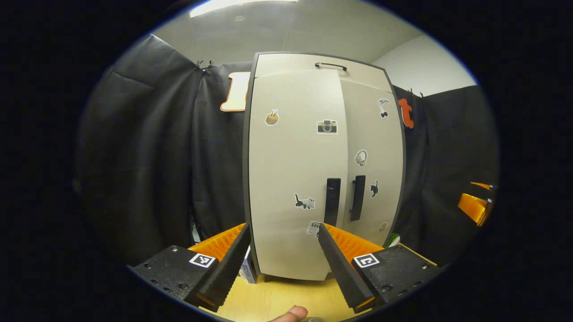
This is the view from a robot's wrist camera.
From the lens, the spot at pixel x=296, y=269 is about 37 cm away.
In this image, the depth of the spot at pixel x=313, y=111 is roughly 34 cm.
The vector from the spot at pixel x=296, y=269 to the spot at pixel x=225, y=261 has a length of 47 cm.
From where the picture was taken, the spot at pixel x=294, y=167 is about 36 cm away.
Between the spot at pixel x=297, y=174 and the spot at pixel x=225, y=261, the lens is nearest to the spot at pixel x=225, y=261.
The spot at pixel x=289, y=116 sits 35 cm from the camera.
